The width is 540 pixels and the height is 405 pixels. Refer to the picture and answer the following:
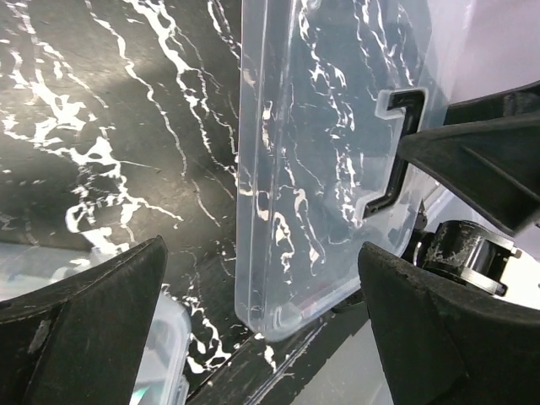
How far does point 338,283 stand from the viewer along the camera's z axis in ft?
0.722

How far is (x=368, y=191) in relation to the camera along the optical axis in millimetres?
202

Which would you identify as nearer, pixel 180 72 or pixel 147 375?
pixel 147 375

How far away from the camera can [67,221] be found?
0.803 feet

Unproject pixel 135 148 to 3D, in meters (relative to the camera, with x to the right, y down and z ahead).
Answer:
(-0.104, -0.046, 0.266)

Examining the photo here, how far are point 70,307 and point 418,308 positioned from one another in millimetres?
89

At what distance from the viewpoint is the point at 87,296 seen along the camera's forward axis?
0.279ft

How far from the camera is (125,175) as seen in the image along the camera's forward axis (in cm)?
26.4

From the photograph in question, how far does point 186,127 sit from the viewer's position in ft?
0.946

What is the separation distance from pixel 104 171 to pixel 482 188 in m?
0.257

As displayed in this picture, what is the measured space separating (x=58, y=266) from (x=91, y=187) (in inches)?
2.48

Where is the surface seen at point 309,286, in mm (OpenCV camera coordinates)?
(27, 49, 199)

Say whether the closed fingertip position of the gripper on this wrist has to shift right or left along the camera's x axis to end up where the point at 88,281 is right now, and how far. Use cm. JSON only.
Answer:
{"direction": "left", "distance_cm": 4.8}

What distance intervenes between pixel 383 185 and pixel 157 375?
0.558 ft

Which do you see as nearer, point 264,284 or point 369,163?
point 264,284

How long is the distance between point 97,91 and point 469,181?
25.9cm

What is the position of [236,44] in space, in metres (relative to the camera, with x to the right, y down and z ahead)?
(-0.025, -0.149, 0.306)

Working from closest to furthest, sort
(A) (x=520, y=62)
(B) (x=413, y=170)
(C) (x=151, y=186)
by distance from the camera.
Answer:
(B) (x=413, y=170) < (C) (x=151, y=186) < (A) (x=520, y=62)

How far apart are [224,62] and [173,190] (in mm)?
126

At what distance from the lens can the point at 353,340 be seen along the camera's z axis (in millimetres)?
467

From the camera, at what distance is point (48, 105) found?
0.751 feet

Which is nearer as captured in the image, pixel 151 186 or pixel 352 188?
pixel 352 188

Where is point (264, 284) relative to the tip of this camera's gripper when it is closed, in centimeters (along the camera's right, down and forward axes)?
(0.2, 2.2, 2.1)

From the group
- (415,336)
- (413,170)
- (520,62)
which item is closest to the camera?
(415,336)

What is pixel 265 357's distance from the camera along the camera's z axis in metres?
0.376

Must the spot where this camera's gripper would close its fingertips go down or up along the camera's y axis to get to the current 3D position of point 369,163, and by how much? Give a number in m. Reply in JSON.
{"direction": "up", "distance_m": 0.043}

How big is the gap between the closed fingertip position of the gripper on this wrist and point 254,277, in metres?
0.027
